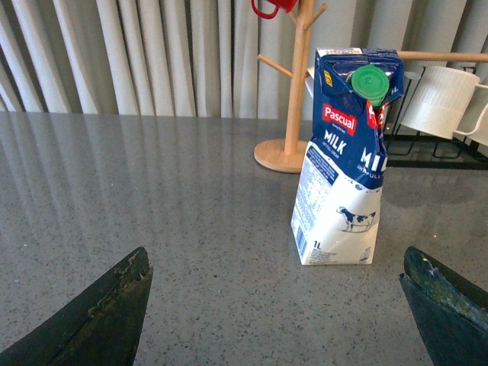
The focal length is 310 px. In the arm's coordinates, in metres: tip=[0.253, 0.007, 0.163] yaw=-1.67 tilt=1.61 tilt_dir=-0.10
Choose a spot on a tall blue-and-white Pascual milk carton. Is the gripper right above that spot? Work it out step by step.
Tall blue-and-white Pascual milk carton: pixel (341, 175)
Going straight down, the gripper lands: below the image
Offset right in the image ≈ 0.078 m
Offset up in the image ≈ 0.155 m
Image right, in the arm's axes = (cos(yaw), sin(yaw)) = (cos(-1.67), sin(-1.67)) = (-0.099, -0.995)
Image up, in the arm's axes = (-sin(yaw), cos(yaw)) = (0.995, -0.099)
Move = offset right · image right + offset up · image up = 0.078 · (-0.099, -0.995) + 0.155 · (0.995, -0.099) = (0.147, -0.093) m
Target = tip + move = (0.253, 0.007) + (0.147, -0.093) = (0.400, -0.086) m
Distance to move = √(0.147² + (-0.093)²) = 0.174 m
Lined up (within 0.02 m)? 0.174 ≥ 0.02, so no
